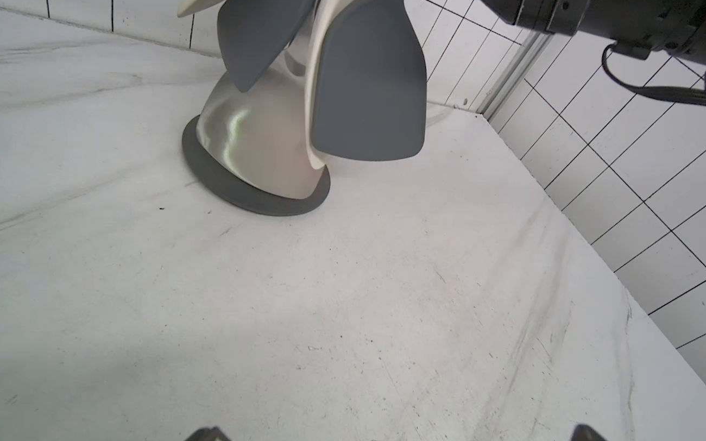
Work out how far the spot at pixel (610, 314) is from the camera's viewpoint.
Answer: About 47.5 cm.
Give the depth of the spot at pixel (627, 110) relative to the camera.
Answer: About 58.3 cm.
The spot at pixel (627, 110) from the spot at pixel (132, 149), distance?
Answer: About 69.9 cm.
